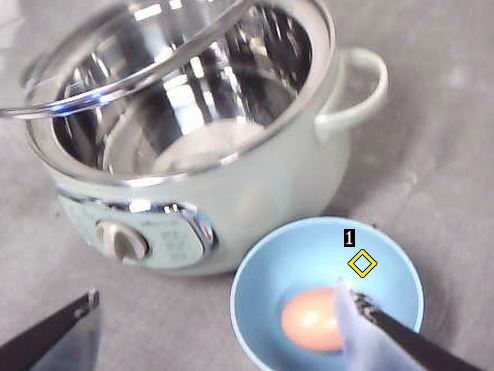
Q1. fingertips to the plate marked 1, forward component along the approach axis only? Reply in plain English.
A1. The plate marked 1 is 20.7 centimetres ahead.

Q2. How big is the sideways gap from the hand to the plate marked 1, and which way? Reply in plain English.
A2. 9.9 centimetres to the right or so.

